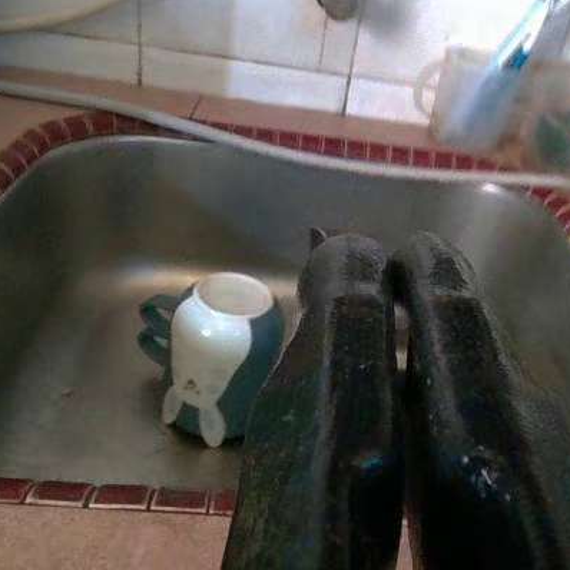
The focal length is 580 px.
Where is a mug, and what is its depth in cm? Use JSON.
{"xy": [214, 337], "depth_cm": 37.2}
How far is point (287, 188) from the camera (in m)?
0.481
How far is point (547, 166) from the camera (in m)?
0.474
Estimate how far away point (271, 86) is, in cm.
53.3
